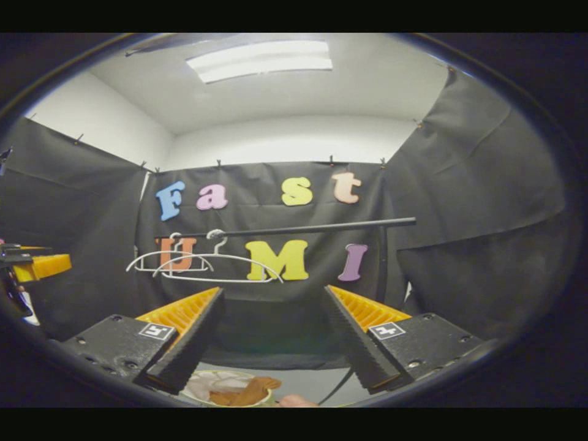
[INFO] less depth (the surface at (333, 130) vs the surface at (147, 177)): surface at (147, 177)
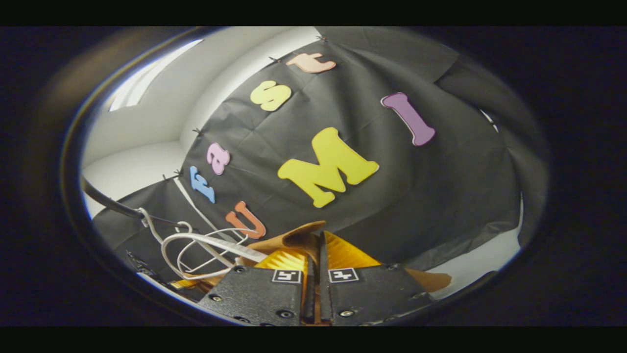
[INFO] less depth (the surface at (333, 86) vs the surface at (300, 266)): surface at (300, 266)
